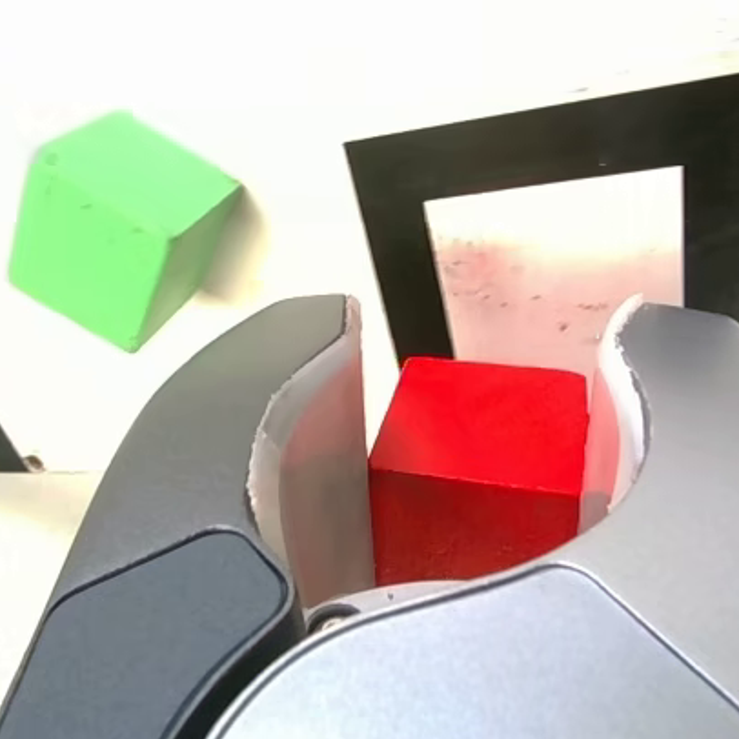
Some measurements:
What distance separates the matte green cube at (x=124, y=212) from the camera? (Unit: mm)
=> 163
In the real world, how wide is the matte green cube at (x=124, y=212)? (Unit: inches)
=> 2.0
